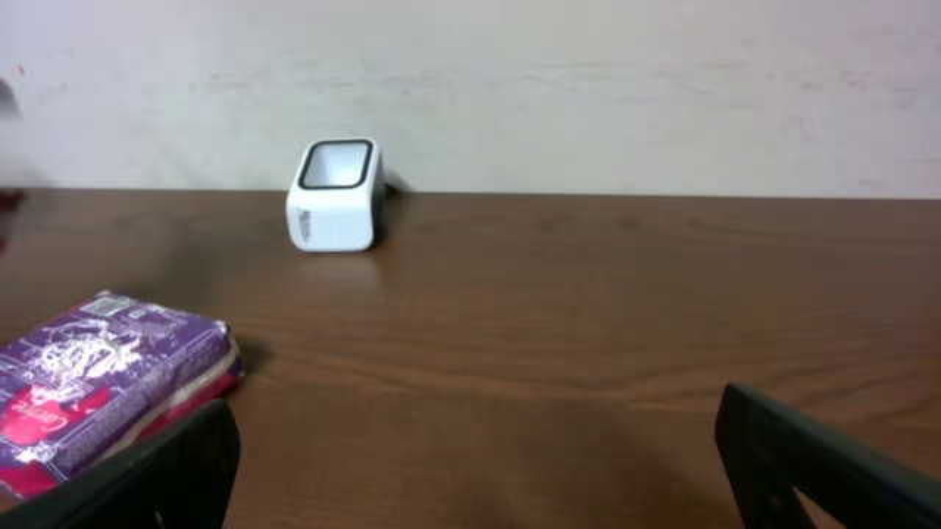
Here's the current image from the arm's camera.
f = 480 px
<question>Side of the purple snack pack located at (128, 360) with respect to the end effector: left or right?</question>
<answer>left</answer>
<question>right shift needed to reach the barcode located at (103, 307)? (Y/N)</question>
<answer>N</answer>
<question>If we only count the gripper's forward direction, how far is the purple snack pack located at (128, 360) from the fingertips?</question>
<answer>about 15.7cm</answer>
<question>Work out how far the barcode located at (103, 307) is from the camera's viewpoint.</question>
<answer>about 33.2cm</answer>
